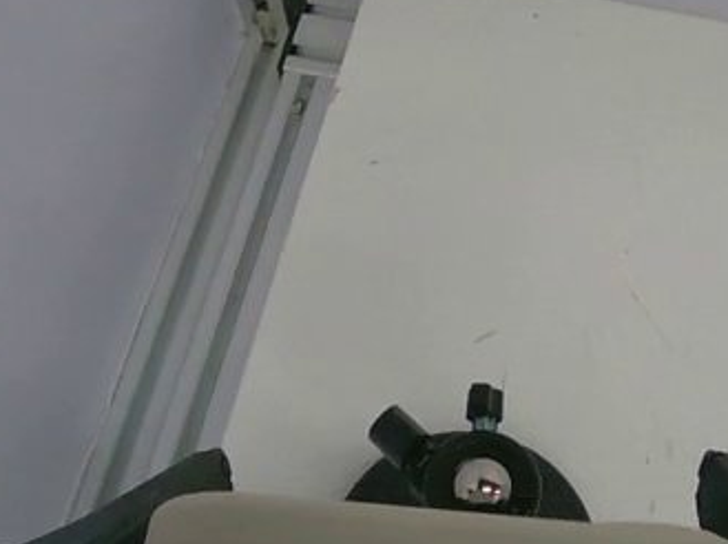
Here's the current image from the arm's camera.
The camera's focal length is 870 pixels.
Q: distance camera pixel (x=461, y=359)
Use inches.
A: 16 in
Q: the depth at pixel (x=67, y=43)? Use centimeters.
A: 37 cm
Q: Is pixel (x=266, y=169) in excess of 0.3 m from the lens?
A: yes
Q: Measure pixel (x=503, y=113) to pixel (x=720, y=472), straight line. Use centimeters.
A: 34 cm
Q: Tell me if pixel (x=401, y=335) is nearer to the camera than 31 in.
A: yes
